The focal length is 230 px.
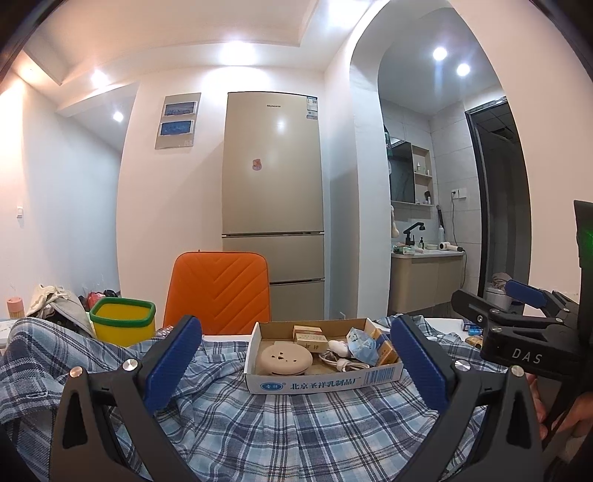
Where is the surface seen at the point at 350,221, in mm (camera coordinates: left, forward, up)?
(-348, 1434, 184)

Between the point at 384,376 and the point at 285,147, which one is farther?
the point at 285,147

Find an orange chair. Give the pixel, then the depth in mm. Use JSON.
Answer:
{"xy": [218, 292], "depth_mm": 679}

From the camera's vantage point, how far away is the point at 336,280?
1.681 m

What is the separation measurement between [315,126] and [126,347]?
4.229 ft

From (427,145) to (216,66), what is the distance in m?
2.219

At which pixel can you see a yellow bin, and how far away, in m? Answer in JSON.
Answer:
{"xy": [123, 326], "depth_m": 0.300}

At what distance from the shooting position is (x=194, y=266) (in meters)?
0.700

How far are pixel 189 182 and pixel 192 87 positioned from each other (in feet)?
2.894

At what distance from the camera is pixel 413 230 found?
1859mm

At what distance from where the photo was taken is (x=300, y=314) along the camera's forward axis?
1.194 m

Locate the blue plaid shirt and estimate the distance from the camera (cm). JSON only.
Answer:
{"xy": [281, 427], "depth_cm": 21.5}

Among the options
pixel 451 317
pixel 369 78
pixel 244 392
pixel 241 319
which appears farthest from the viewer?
pixel 451 317

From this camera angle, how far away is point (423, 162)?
1.908m

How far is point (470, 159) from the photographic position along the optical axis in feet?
4.978

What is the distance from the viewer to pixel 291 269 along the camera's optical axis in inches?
45.83

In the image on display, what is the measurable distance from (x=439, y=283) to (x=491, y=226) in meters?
0.826

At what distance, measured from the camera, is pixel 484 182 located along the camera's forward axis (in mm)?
1466

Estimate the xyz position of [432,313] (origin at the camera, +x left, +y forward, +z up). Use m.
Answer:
(-1.448, 2.050, -0.675)

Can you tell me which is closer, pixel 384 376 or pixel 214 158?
pixel 384 376
